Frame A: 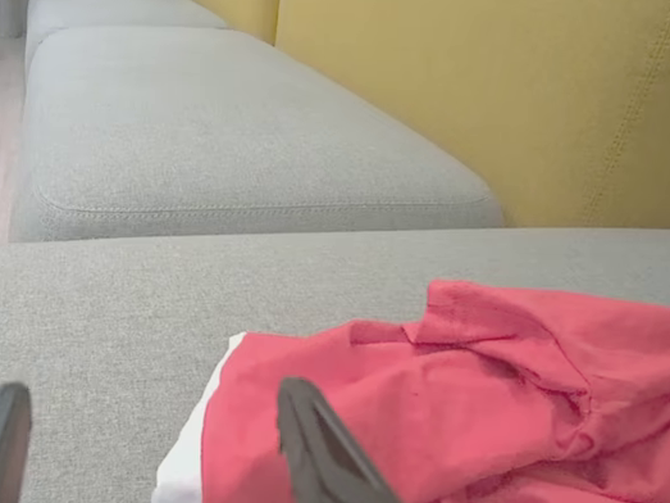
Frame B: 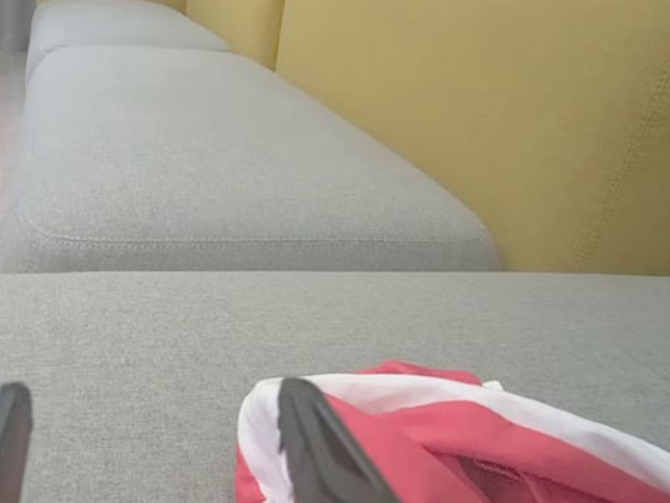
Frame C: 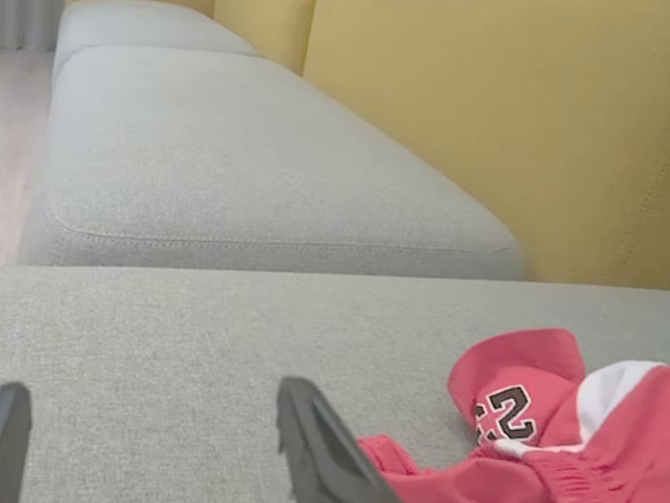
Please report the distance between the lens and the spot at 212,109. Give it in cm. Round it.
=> 98
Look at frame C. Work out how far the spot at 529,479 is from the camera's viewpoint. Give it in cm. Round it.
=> 25
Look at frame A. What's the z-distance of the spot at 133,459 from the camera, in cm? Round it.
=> 26
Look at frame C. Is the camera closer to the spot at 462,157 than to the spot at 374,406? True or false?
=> false
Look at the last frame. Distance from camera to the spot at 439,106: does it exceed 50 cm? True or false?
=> true
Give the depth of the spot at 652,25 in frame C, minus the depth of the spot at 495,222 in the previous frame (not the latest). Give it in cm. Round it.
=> -12
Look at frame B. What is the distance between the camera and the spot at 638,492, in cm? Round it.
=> 24
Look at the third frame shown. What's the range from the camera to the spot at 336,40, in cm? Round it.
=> 150
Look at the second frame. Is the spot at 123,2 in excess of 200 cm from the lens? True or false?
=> true
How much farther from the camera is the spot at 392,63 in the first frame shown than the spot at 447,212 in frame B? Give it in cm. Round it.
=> 34
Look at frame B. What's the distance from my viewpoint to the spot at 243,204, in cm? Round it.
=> 69
